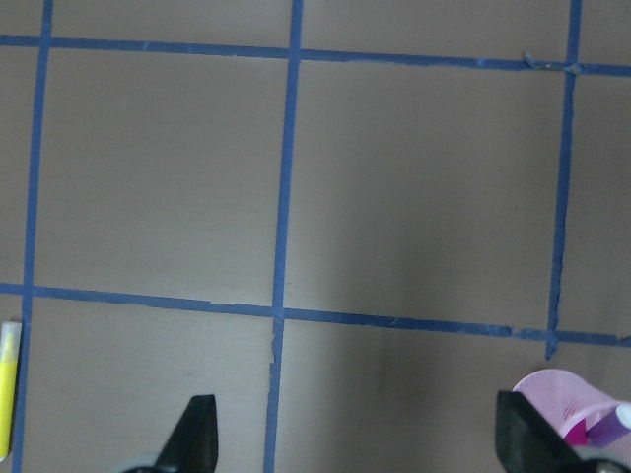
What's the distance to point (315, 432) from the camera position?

It's about 0.42m away.

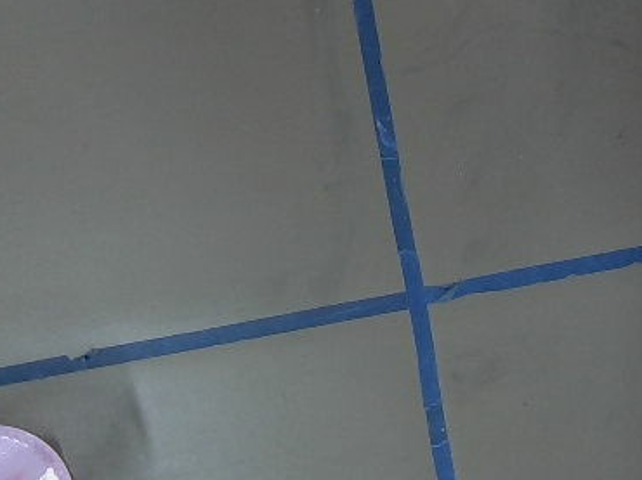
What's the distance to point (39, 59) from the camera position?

It's about 0.43m away.

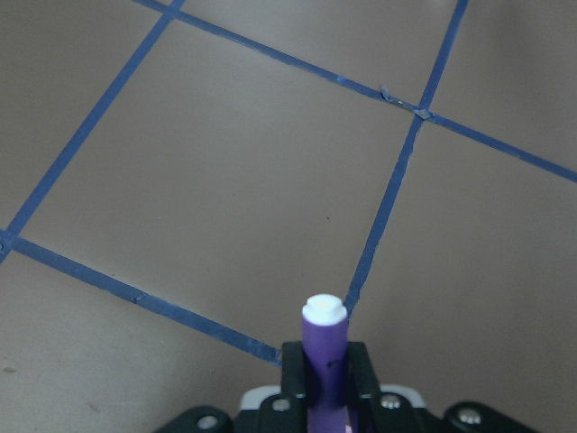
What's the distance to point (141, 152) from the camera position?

It's about 0.33m away.

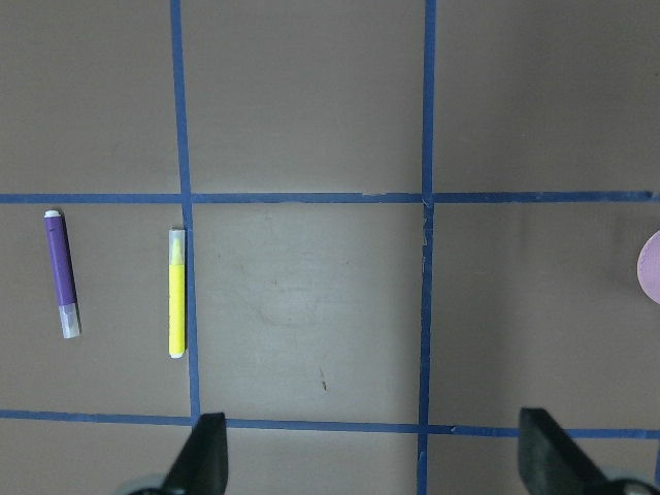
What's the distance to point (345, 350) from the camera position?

It's about 0.49m away.

